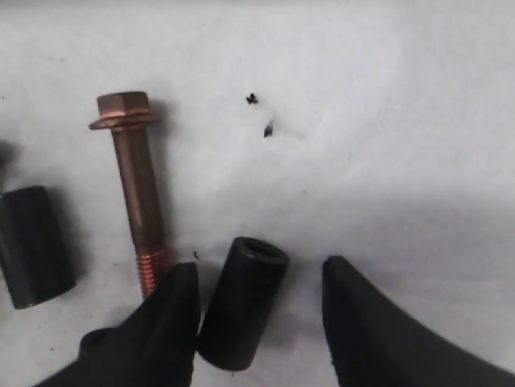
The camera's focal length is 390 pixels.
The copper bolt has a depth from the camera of 11.9 cm.
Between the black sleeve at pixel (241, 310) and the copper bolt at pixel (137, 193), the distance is 4.6 cm.
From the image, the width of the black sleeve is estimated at 1.8 cm.
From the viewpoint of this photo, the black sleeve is 11.1 cm away.
